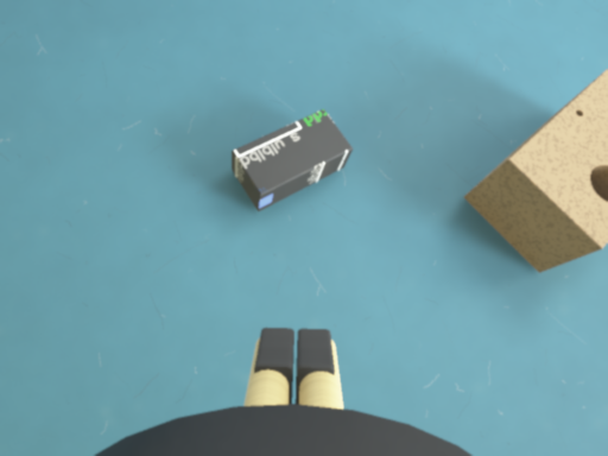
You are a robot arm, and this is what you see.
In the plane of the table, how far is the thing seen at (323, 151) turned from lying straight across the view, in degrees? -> 33 degrees.
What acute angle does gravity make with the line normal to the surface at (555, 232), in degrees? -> 90 degrees.
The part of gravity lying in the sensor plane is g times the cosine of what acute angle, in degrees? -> 67 degrees.
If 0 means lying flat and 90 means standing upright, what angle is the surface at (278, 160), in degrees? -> 0 degrees.
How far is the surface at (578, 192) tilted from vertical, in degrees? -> 90 degrees.
